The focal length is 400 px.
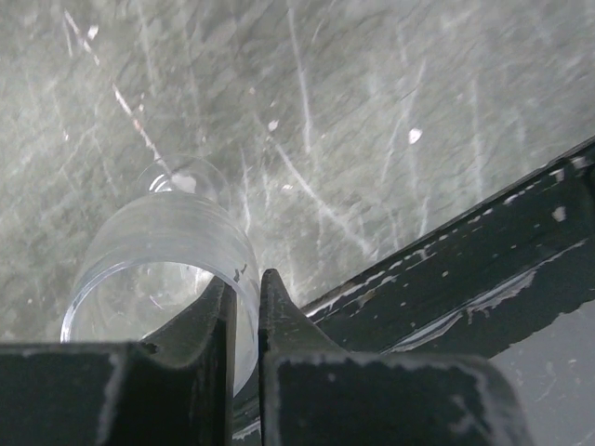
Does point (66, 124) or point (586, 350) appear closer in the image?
point (66, 124)

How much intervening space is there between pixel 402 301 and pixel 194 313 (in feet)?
0.855

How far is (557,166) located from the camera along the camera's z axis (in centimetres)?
32.4

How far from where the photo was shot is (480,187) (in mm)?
320

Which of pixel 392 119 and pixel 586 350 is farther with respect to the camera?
pixel 586 350

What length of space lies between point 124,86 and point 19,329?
208 millimetres

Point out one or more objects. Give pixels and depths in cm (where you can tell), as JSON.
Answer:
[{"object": "black rail", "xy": [509, 242], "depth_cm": 32.9}, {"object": "clear wine glass", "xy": [155, 242]}]

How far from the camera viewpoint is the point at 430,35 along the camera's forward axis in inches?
11.65

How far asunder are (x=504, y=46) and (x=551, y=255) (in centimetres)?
16.7

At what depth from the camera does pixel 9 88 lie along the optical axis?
270 mm

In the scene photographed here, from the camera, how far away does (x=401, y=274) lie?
12.81 inches

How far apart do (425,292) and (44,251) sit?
11.82 inches

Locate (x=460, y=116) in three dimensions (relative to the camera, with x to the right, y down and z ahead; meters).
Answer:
(0.122, -0.080, 0.309)

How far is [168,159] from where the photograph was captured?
29.1cm

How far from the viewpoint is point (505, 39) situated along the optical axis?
0.302 m

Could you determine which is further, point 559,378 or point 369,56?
point 559,378

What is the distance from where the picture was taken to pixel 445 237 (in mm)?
324

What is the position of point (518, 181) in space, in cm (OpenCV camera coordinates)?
(17.2, -3.2, 32.4)
